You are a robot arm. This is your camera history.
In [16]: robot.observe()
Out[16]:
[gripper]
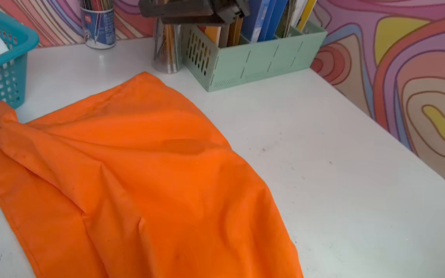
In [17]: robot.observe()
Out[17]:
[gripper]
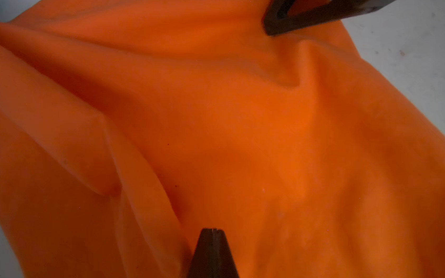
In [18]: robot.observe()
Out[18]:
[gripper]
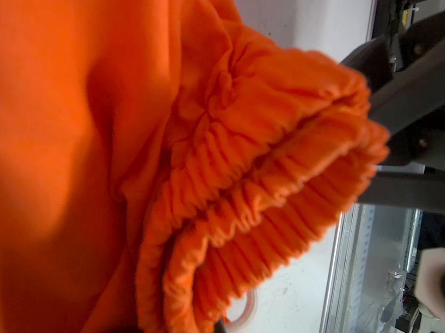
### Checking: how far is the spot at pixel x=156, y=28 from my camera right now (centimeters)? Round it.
Somewhere near 6 centimetres.

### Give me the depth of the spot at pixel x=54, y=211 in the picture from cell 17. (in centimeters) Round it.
It's roughly 12 centimetres from the lens.

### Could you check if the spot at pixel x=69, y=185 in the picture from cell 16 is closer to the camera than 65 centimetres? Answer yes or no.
yes

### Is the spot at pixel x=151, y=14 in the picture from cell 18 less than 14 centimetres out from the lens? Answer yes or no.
yes

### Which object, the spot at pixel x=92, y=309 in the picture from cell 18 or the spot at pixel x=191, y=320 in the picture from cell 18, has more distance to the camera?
That would be the spot at pixel x=92, y=309 in the picture from cell 18.

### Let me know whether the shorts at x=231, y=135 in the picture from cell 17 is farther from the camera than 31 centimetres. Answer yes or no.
no

